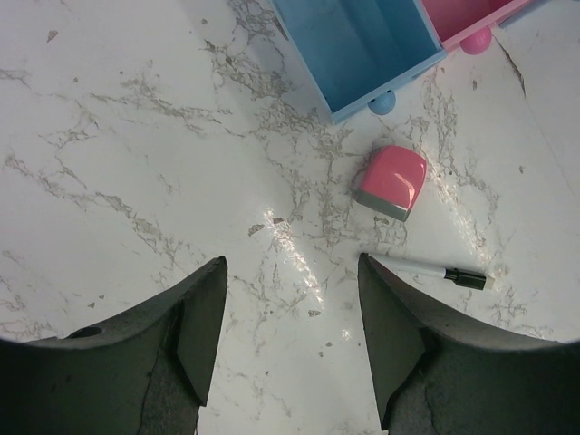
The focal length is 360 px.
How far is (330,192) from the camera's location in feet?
0.980

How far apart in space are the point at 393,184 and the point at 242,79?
14.6cm

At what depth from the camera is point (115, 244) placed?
317mm

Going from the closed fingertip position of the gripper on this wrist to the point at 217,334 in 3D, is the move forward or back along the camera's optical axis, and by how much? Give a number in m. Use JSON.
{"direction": "back", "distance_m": 0.021}

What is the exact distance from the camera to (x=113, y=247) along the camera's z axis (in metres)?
0.317

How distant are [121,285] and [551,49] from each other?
16.01 inches

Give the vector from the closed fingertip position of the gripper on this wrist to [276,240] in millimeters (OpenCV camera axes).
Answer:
(-14, 0, 159)

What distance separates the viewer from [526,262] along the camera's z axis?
301 mm

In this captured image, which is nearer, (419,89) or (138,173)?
(419,89)

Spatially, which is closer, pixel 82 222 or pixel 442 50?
pixel 442 50

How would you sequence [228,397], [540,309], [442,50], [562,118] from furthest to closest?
[228,397]
[540,309]
[562,118]
[442,50]

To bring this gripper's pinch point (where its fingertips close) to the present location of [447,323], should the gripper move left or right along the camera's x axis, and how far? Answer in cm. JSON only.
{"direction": "right", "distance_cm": 3.5}

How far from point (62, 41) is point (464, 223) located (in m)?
0.364

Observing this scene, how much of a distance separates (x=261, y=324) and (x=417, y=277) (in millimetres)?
145

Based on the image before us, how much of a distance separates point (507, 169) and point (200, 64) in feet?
0.865

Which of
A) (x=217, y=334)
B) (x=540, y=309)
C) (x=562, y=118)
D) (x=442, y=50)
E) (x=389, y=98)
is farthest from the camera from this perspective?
(x=540, y=309)

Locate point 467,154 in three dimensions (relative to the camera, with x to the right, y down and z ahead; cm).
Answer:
(14.0, -5.2, 28.7)

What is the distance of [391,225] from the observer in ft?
0.988

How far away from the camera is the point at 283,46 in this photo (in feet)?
0.916

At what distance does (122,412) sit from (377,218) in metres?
0.260

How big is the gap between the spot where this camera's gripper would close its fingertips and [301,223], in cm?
15.6

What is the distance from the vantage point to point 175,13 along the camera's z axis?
0.279 meters

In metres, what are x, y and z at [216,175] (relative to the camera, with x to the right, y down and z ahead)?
(-0.067, -0.037, 0.301)

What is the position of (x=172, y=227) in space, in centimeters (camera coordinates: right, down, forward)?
(-10.7, 0.8, 31.1)

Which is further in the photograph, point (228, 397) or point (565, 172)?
point (228, 397)

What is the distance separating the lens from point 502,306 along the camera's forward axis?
30.9 cm

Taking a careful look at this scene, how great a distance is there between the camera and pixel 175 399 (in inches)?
3.36
